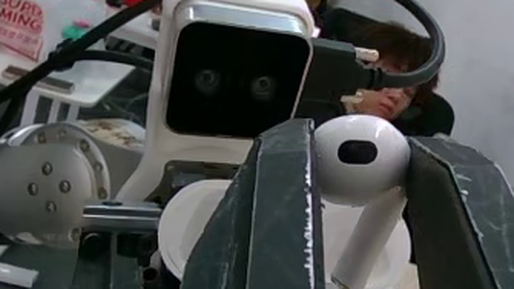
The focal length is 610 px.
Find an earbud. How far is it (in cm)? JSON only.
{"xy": [362, 151], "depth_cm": 9.8}
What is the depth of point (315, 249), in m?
0.06
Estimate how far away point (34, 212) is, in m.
0.28
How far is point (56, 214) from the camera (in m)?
0.27
